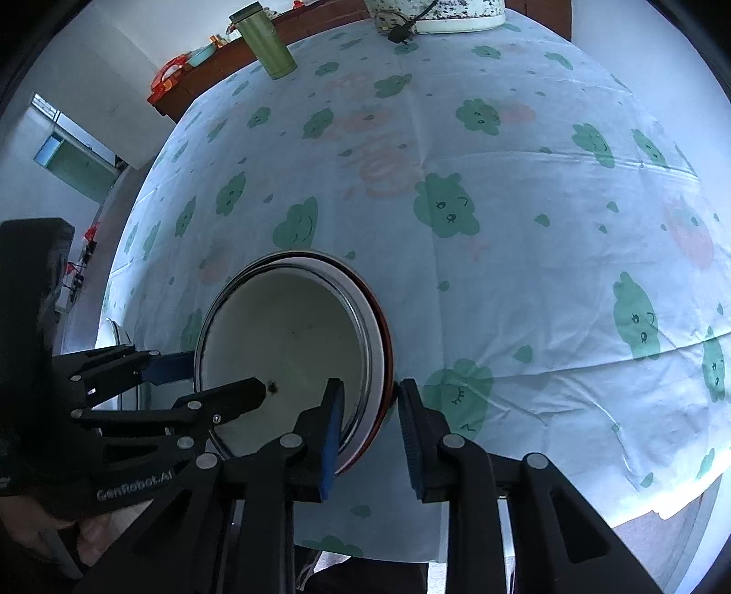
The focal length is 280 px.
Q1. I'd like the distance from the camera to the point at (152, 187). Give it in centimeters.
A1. around 41.7 centimeters

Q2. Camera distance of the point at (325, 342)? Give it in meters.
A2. around 0.159 meters

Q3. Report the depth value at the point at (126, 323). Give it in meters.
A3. around 0.307 meters

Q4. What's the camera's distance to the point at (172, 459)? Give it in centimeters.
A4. around 7.0 centimeters

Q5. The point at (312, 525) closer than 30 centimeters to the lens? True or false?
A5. true

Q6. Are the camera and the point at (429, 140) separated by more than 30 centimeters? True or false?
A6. false

